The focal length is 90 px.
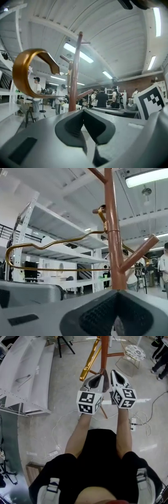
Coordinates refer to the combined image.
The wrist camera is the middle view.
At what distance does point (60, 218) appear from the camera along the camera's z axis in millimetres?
1266

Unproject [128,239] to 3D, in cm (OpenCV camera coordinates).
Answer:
(236.7, -70.7, 452.9)

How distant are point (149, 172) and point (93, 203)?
1613 millimetres

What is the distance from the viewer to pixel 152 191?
1.449 m

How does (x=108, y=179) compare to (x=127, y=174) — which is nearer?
(x=108, y=179)

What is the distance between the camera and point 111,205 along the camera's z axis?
22.1cm

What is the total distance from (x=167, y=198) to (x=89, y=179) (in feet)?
6.783

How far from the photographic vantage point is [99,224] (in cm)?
313.9

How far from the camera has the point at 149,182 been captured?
4.143 ft

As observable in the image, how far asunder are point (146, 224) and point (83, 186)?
269.4 cm

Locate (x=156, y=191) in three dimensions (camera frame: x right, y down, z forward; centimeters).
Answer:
(158.1, -148.8, 139.6)

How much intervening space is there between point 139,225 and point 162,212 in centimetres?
115.4

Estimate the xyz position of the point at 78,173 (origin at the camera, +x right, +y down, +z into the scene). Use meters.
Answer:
(-0.227, -1.502, 1.490)

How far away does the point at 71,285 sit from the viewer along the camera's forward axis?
1204 mm

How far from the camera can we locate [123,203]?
6.919 feet

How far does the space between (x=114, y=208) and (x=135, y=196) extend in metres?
2.295

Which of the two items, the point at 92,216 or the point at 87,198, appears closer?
the point at 87,198

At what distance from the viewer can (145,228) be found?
3217 millimetres

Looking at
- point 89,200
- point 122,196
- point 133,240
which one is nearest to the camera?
point 122,196

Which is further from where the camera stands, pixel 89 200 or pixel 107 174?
pixel 89 200

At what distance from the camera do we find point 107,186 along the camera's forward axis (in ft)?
0.797

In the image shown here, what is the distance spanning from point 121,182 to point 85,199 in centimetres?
99.7

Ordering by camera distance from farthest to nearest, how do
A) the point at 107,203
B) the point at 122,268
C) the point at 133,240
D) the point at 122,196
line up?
the point at 133,240 > the point at 122,196 > the point at 107,203 > the point at 122,268
